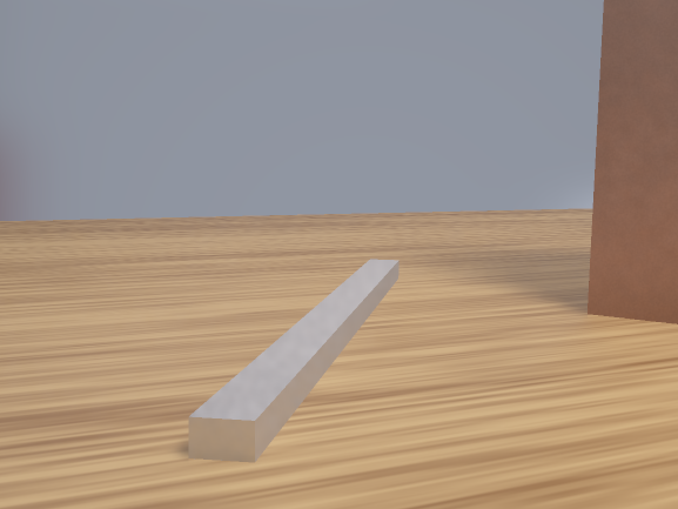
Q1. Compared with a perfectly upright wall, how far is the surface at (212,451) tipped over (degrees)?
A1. 0

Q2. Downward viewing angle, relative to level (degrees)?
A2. 7

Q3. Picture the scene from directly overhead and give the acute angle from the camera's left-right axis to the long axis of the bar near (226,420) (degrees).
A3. 81

